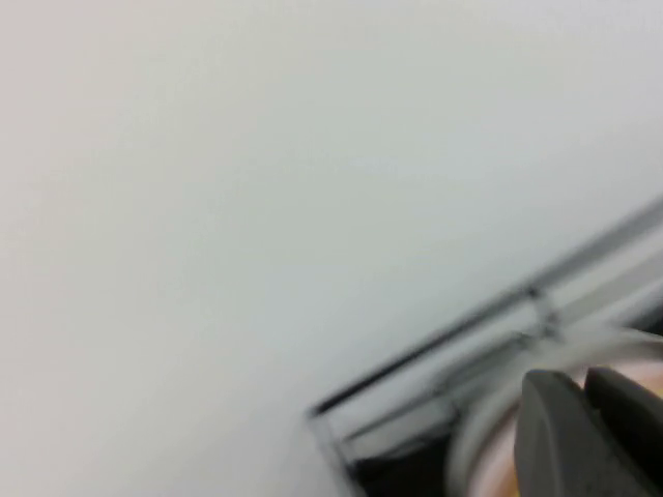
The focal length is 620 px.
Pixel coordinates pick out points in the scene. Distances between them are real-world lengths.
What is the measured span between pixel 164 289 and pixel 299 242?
0.097 metres

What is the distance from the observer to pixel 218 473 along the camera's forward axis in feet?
1.725

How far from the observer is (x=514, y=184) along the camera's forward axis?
1.467 feet

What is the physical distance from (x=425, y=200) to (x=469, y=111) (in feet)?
0.217

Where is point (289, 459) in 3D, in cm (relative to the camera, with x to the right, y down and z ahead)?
(-3.3, 17.4, 54.1)

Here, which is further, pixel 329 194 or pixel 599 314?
pixel 599 314

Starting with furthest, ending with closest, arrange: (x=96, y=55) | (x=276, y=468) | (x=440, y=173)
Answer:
1. (x=276, y=468)
2. (x=440, y=173)
3. (x=96, y=55)

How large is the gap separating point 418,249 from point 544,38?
16.1 cm

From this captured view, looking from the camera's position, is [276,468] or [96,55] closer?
[96,55]

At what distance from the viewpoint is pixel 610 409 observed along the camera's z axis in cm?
9.7

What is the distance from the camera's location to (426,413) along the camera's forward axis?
0.559m

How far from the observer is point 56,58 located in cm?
34.7

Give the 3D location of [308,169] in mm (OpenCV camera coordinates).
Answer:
(-13, -58, 412)

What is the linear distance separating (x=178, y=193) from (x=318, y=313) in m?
0.136

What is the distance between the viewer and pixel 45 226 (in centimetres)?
38.7

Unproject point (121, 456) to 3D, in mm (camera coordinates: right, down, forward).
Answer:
(-159, 153, 486)

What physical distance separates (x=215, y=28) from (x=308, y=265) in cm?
16.7

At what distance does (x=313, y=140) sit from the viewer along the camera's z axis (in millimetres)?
403

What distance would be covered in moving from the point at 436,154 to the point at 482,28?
0.083 metres

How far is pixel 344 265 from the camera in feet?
1.465

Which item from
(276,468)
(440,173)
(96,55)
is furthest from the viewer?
(276,468)

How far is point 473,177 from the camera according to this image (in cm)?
43.9
